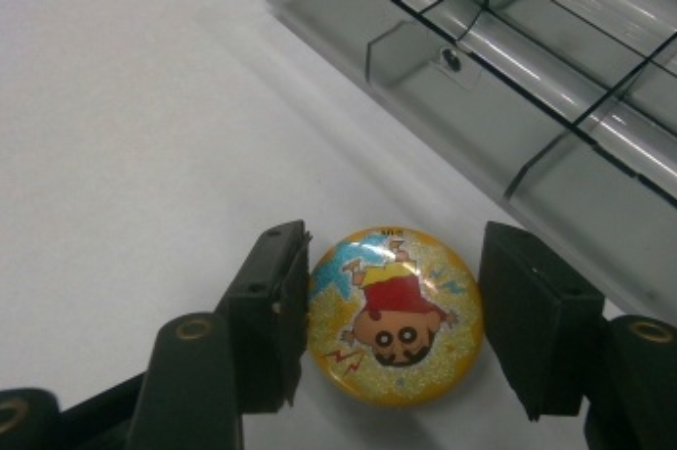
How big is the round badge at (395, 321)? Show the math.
Real size ≈ 3.7 cm
Opposite edges: (395, 227), (395, 405)
Size in pixels = 405 - 227 = 178 px
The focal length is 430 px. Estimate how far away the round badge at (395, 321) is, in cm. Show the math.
Depth = focal length * real size / size in pixels = 430 * 3.7 / 178 = 8.9 cm
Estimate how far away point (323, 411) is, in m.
0.106
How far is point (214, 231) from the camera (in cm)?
12.8
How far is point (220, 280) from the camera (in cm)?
12.1
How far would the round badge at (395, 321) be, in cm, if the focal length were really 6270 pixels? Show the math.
Depth = focal length * real size / size in pixels = 6270 * 3.7 / 178 = 130.3 cm
